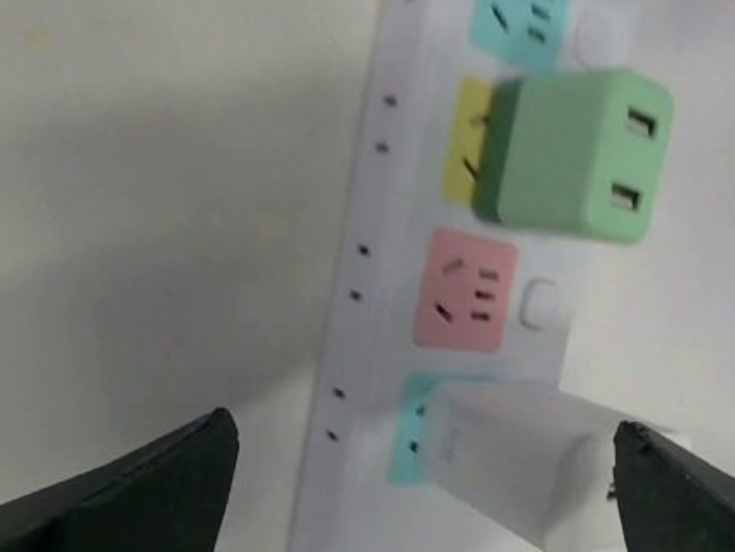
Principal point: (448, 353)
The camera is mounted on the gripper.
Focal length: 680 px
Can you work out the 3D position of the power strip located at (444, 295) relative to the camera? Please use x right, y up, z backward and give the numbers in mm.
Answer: (-1, 17, -197)
